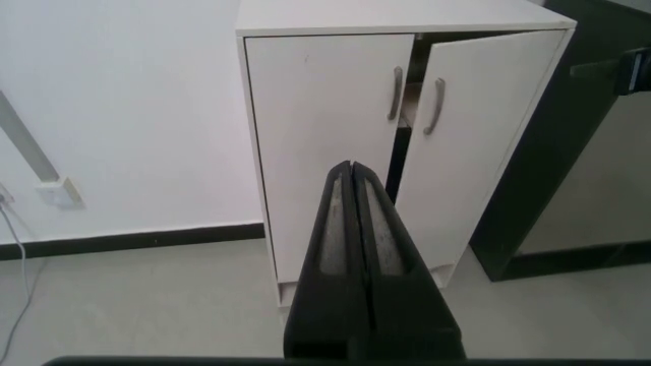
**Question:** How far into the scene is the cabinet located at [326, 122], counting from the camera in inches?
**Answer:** Looks like 23.3in.

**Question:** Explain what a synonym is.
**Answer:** A synonym is a word that means the same or nearly the same as another word.

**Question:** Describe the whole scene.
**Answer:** A white cabinet stands against a pale wall on a light grey floor, with one of its doors slightly open. A black gripper reaches in from the bottom of the view, and a dark-framed piece of furniture or equipment is on the right. On the left, a cable runs down the wall to the floor near a dark baseboard.

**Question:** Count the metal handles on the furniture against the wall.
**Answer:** Two handles

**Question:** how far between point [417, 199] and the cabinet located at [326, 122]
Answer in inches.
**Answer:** roughly 12.4in

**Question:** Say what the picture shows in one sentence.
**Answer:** A black gripper is pointed toward a white two-door cabinet in a room with pale walls and a light floor.

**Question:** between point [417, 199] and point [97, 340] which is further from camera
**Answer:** Point [97, 340] is farther.

